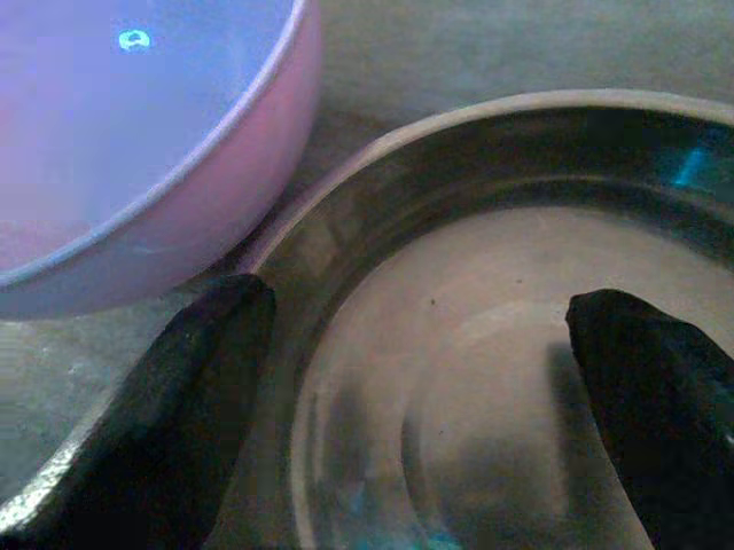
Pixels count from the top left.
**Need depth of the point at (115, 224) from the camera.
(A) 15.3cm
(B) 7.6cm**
B

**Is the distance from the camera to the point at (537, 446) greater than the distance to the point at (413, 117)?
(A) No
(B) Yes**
A

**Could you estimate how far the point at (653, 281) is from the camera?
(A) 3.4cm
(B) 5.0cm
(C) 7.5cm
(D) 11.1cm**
D

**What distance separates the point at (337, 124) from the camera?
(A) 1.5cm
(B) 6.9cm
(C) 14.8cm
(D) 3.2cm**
C

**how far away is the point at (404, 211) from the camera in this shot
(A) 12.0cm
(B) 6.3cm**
A

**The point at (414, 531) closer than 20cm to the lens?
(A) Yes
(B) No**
A

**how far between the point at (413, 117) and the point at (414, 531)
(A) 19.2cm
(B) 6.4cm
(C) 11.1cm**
C

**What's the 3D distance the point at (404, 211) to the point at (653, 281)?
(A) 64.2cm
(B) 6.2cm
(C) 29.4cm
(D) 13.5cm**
B

